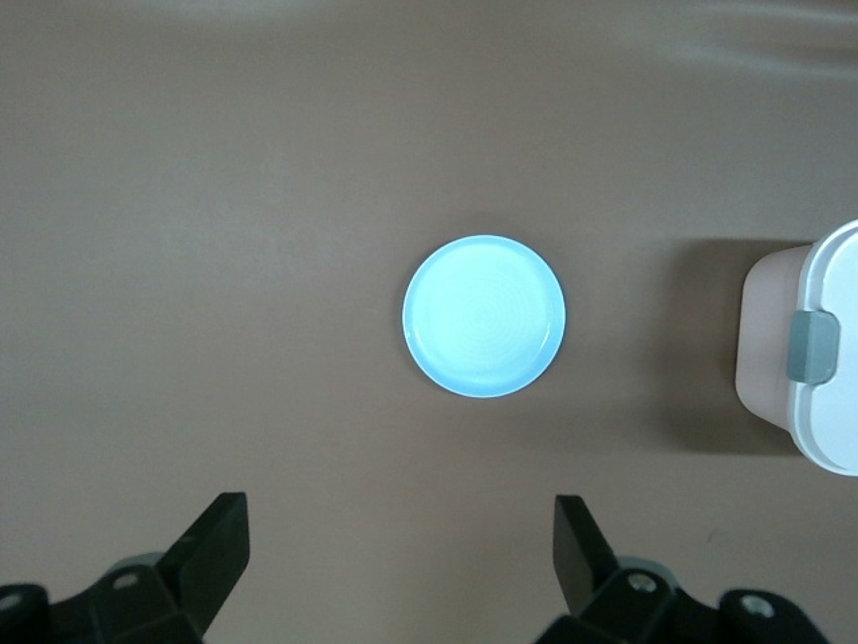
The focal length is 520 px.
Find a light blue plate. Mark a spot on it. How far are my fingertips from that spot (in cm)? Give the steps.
Where the fingertips would meet: at (400, 524), depth ≈ 16.4 cm
Light blue plate: at (484, 309), depth ≈ 60.6 cm
Ahead = object depth - fingertip depth = 60.6 - 16.4 = 44.2 cm
Right of the fingertips ≈ 7.0 cm
Down from the fingertips ≈ -8.4 cm
Distance = √(ahead² + right² + down²) = √(44.2² + 7.0² + (-8.4)²) = 45.5 cm
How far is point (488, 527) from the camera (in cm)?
63.2
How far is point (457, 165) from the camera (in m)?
0.600
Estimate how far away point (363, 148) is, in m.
0.597
